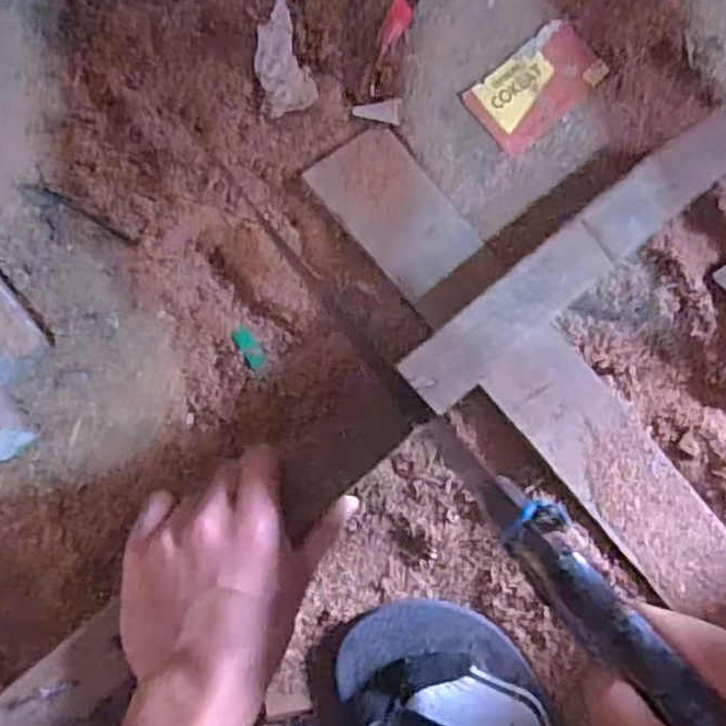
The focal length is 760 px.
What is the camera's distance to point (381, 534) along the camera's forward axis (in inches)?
18.90

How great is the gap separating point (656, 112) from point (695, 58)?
0.045 meters

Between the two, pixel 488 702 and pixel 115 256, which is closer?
pixel 488 702

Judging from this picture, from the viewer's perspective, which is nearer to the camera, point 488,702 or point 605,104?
point 488,702

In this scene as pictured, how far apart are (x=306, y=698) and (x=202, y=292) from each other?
258mm

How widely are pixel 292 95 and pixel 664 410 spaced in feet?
1.025

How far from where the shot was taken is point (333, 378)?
0.488 m

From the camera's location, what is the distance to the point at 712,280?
0.485m

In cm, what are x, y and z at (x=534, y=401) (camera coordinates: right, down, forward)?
(10.8, 2.4, 47.1)

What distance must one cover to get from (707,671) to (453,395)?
0.641 ft

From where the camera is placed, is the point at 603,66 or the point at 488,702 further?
the point at 603,66

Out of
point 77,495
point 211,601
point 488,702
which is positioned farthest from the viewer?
point 77,495

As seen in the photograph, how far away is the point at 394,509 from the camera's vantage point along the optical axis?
48.1 cm

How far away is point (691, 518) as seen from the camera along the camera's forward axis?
0.458 meters

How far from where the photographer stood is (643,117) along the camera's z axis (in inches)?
19.81

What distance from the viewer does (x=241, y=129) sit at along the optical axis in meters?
0.504

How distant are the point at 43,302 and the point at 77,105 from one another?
0.127m

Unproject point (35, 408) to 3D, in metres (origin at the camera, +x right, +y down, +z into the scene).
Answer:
(-0.193, 0.028, 0.465)

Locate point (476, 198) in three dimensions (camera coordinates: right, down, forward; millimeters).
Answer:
(74, -106, 495)

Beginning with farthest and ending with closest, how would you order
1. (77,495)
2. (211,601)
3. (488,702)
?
(77,495), (488,702), (211,601)

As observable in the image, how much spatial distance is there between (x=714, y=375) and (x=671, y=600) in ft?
0.476

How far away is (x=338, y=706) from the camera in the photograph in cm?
44.7

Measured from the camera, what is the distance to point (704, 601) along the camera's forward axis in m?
0.449
